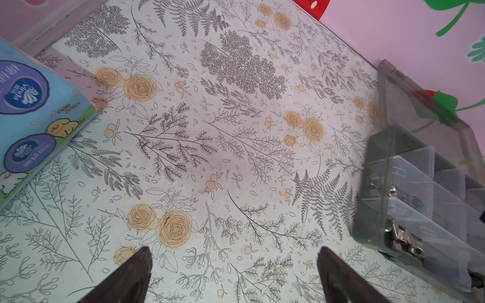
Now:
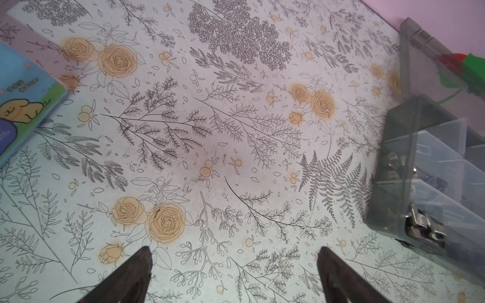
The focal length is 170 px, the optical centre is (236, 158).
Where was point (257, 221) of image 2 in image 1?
[255, 230]
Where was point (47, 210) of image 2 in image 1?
[71, 213]
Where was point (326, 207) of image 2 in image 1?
[316, 220]
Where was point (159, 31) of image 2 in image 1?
[175, 64]
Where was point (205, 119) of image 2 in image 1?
[212, 138]
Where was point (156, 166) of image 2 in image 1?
[168, 178]
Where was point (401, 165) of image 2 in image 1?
[381, 184]
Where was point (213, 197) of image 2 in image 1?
[217, 207]
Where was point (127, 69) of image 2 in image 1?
[148, 94]
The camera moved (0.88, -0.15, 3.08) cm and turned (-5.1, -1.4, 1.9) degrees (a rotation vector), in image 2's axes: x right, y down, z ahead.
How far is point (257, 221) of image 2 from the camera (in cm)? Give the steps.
Same point in image 1: (255, 230)
Lens distortion: small
Without the rotation = (255, 230) rotated by (5.1, 1.4, -1.9) degrees = (261, 212)
Disparity in y = 212 - 221 = -9 px, too small to triangulate
Depth by eye ~ 20.9 cm
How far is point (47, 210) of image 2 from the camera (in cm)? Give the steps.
Same point in image 1: (71, 213)
Lens distortion: small
Without the rotation = (71, 213) rotated by (5.1, 1.4, -1.9) degrees = (84, 201)
Disparity in x = 84 - 47 = 37 px
Pixels from centre = 84 - 236 = -152 px
Depth = (focal length * move right - pixels from centre * move ahead) / disparity = (170 * 0.88 - (-152) * 3.08) / 37 = (149.6 - (-468.16)) / 37 = 617.76 / 37 = 16.7 cm
